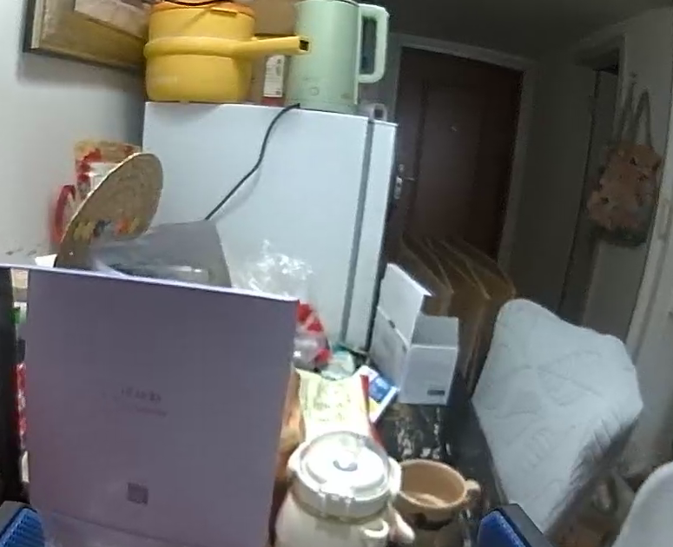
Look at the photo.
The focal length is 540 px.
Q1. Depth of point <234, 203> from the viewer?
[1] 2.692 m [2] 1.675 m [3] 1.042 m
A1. 3

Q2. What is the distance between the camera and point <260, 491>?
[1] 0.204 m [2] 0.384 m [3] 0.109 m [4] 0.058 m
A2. 2

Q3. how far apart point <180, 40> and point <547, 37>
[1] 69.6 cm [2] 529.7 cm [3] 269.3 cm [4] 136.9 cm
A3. 3

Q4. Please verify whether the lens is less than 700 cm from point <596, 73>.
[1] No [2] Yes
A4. 2

